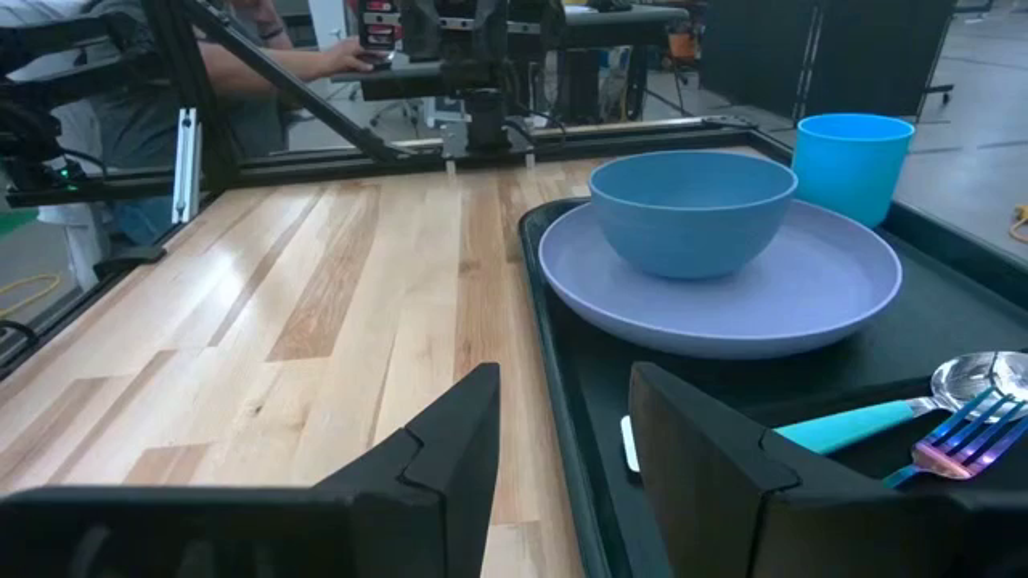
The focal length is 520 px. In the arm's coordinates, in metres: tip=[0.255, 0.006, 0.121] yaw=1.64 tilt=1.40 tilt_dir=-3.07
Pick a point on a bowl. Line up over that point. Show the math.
Bowl: pixel (686, 222)
Going straight down, the gripper lands: below the picture
Gap right in the picture ~ 0.098 m
Gap up in the picture ~ 0.226 m
Picture right, in the arm's axes = (cos(yaw), sin(yaw)) = (cos(1.64), sin(1.64)) = (-0.069, 0.998)
Picture up, in the arm's axes = (-sin(yaw), cos(yaw)) = (-0.998, -0.069)
Move = gap right * picture right + gap up * picture up = 0.098 * (-0.069, 0.998) + 0.226 * (-0.998, -0.069) = (-0.232, 0.082) m
Goal = tip + move = (0.255, 0.006) + (-0.232, 0.082) = (0.023, 0.088) m
Distance to move = sqrt((-0.232)**2 + 0.082**2) = 0.246 m
Lined up before moving (within 0.02 m)? 0.246 >= 0.02, so no
